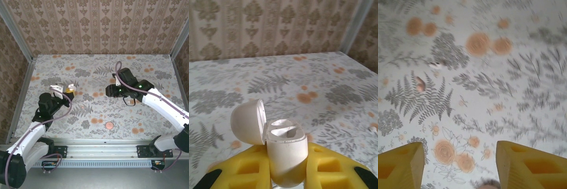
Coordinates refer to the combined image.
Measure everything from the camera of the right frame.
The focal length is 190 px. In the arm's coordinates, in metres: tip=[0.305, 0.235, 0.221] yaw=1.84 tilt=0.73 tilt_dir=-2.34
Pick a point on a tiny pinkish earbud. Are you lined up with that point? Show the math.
Tiny pinkish earbud: at (420, 84)
Spot straight below the gripper: (515, 123)
Offset right in the image ≈ -0.171 m
Offset up in the image ≈ 0.074 m
Image right, in the arm's axes = (cos(yaw), sin(yaw)) = (cos(1.84), sin(1.84)) = (-0.266, 0.964)
Image up, in the arm's axes = (-sin(yaw), cos(yaw)) = (-0.964, -0.266)
Move = offset right × image right + offset up × image up = -0.171 × (-0.266, 0.964) + 0.074 × (-0.964, -0.266) = (-0.026, -0.185) m
New position = tip + move = (0.305, 0.235) + (-0.026, -0.185) = (0.279, 0.050) m
Distance to move = √((-0.026)² + (-0.185)²) = 0.187 m
Lined up (within 0.02 m)? 0.187 ≥ 0.02, so no
